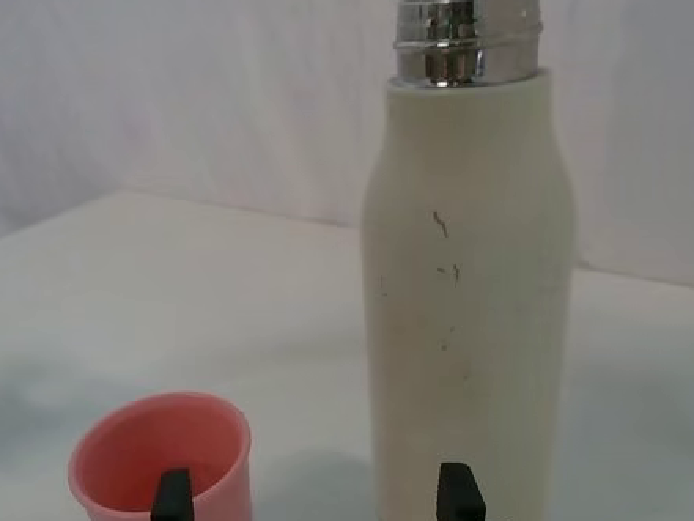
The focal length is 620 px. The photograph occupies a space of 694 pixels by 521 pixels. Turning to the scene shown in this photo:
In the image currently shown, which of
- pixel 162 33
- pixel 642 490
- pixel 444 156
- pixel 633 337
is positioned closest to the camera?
pixel 444 156

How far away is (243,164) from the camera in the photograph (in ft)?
2.200

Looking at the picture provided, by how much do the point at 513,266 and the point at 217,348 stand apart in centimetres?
31.9

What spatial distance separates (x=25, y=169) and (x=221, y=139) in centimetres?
39.8

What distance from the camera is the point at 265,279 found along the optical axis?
0.559 metres

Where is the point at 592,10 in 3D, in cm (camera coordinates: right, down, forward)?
(16.6, -17.1, 44.4)

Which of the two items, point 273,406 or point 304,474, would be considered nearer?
point 304,474

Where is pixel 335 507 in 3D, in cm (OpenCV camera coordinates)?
(-0.6, 12.4, 30.7)

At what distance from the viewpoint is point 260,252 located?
0.615 m

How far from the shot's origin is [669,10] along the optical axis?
0.422 m

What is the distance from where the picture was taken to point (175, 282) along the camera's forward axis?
568mm

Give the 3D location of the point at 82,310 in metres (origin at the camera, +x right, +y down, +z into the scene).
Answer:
(-0.236, 0.045, 0.532)

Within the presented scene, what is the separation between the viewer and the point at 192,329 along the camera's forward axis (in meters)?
0.483

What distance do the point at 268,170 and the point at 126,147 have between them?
219 mm

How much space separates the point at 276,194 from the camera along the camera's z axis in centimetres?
66.4

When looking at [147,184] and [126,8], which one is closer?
[126,8]

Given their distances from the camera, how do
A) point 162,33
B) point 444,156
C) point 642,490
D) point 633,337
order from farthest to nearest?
point 162,33
point 633,337
point 642,490
point 444,156

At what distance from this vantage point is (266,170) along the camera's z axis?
65.8cm

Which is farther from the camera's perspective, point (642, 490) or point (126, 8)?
point (126, 8)

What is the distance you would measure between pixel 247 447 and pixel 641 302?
354mm

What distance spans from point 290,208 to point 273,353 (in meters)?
0.251

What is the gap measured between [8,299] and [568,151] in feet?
1.685

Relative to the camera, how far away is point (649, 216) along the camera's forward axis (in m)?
0.478
